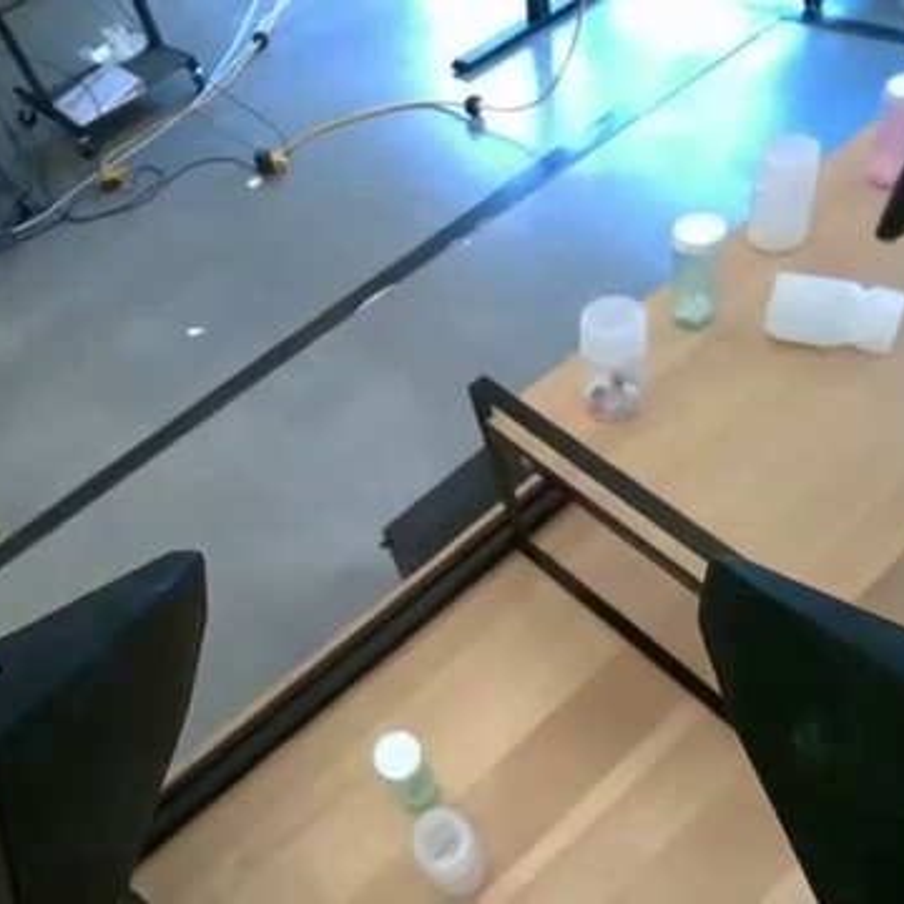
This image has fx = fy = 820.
Relative to the hand, does the bottle cap at pixel (701, 229) fall on the left or right? I'm going with right.
Sideways distance, fingertips to the white bottle at pixel (822, 312)? About 221 millimetres to the right.
Does the hand have to go higher or lower in its camera image to point at the bottle cap at pixel (701, 229)? The gripper should go up.
Please estimate how far the bottle cap at pixel (701, 229) lies ahead of the gripper tips along its pointing axis. Around 341 millimetres forward.
